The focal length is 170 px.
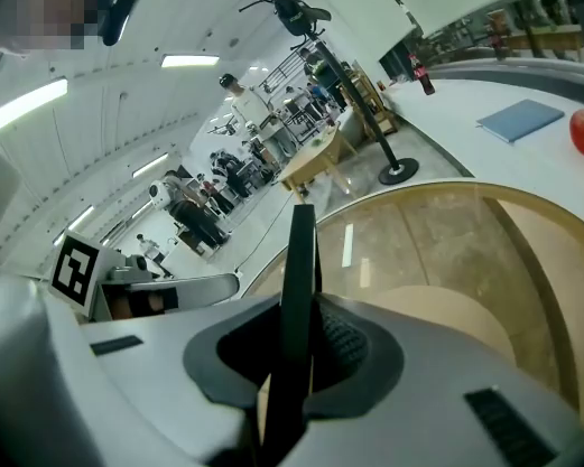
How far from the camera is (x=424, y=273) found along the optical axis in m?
0.336

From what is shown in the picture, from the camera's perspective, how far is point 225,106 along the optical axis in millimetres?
3553

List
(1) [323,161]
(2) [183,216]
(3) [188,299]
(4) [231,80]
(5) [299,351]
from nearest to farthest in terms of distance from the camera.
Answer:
1. (5) [299,351]
2. (3) [188,299]
3. (1) [323,161]
4. (4) [231,80]
5. (2) [183,216]

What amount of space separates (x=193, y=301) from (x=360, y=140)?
229.1cm

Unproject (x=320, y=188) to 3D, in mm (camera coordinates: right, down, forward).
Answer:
(302, -483, 1773)

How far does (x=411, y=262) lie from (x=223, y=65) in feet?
14.903

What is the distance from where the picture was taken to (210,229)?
111.56 inches

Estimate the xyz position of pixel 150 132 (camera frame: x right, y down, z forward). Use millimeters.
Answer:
(-3255, -2164, 2830)

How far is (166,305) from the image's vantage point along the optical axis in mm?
137

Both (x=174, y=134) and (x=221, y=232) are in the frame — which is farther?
(x=174, y=134)

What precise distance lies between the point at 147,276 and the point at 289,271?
19.3cm

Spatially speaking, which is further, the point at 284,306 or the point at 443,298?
the point at 443,298

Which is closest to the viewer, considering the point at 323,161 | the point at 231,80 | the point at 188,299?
the point at 188,299

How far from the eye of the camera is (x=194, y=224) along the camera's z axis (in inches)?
105.41

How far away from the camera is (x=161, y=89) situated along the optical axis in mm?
1954

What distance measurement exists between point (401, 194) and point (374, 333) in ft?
0.927

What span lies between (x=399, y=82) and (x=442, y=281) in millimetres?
2247

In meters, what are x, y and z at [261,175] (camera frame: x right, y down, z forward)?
(-0.816, -1.532, 4.304)

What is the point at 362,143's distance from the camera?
1832 millimetres

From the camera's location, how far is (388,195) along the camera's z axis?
0.953 ft

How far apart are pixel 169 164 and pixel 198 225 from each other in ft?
9.049

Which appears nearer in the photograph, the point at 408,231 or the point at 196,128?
the point at 408,231

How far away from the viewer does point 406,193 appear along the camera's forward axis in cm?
26.4
